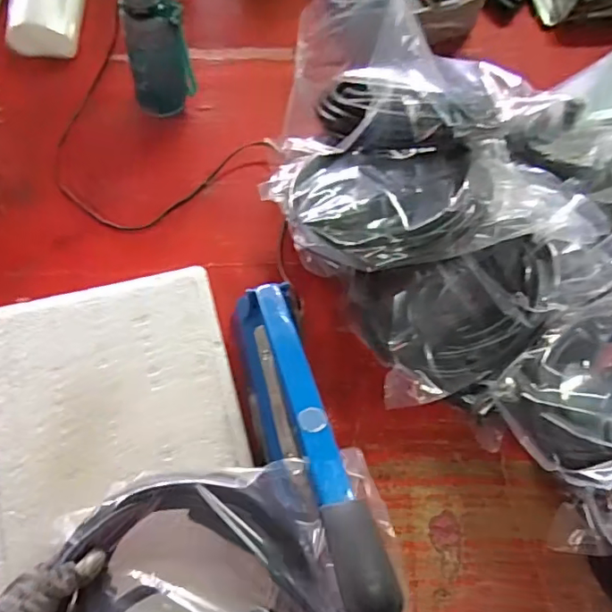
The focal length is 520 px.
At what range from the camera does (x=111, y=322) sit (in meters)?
0.581

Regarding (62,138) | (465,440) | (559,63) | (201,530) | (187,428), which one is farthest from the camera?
(559,63)

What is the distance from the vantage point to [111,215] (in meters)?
0.705

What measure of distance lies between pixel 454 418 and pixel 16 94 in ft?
2.413

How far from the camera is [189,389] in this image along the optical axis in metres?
0.556

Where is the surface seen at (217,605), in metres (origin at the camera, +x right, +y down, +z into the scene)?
(-0.078, 0.267, 0.424)

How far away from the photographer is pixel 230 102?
30.60 inches

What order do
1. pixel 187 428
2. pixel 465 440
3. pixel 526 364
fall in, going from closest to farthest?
pixel 187 428, pixel 526 364, pixel 465 440

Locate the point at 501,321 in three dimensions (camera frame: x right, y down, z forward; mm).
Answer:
(212, 23, 621)

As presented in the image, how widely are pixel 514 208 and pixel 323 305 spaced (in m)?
0.238

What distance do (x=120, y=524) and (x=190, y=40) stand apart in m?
0.754

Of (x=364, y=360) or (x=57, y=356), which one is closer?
(x=57, y=356)

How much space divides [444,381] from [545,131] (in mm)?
371

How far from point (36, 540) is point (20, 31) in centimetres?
68.4

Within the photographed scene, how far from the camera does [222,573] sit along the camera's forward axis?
0.445m

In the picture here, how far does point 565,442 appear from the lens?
1.781ft

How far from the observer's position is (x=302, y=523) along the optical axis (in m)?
0.464

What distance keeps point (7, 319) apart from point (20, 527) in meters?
0.230

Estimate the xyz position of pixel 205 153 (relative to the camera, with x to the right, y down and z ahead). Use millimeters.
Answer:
(-144, -204, 755)

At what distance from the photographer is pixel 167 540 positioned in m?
0.466

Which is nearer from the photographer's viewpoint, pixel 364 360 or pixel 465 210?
pixel 465 210

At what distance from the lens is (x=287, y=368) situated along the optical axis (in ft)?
1.643

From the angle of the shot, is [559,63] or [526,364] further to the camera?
[559,63]
